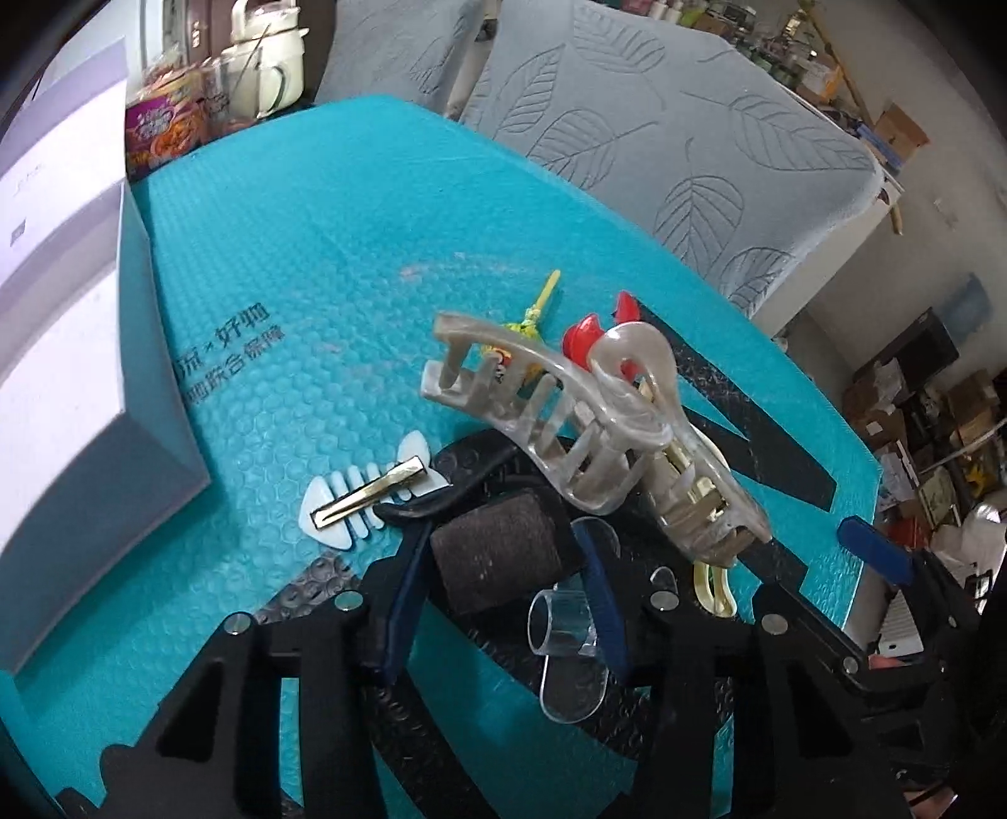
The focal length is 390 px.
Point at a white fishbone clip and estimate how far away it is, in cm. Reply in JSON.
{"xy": [364, 499], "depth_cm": 12.7}
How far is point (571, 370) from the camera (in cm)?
10.5
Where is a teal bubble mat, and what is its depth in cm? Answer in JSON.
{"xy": [327, 265], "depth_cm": 17.7}
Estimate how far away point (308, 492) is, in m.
0.124
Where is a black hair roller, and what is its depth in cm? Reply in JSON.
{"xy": [496, 561], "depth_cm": 9.2}
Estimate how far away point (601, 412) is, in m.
0.098
